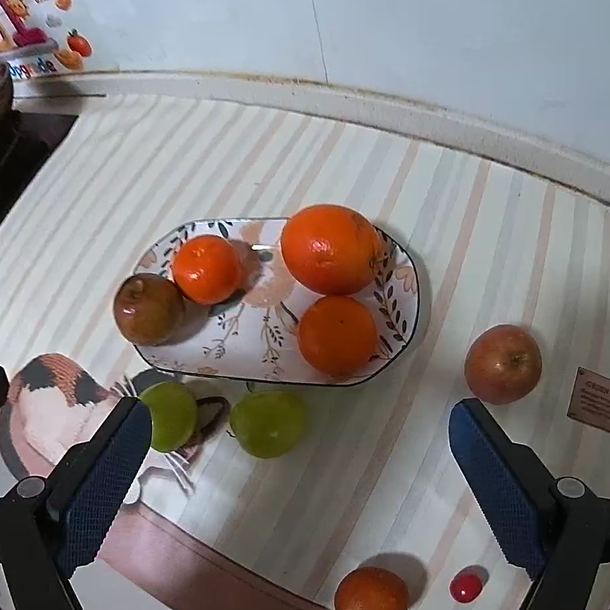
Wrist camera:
### If paper is unrolled rightward across the image from beyond both, which of the brown card seen at column 604, row 403 or the orange seen at column 332, row 248 vanishes under it second?
A. the brown card
B. the orange
A

### If a grasp were aimed at the exact centre of this view, on which side of the gripper would the red apple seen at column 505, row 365 be, right or left?
A. right
B. left
A

### Which side of the image centre has room free of the red apple, right or left?
A. left
B. right
A

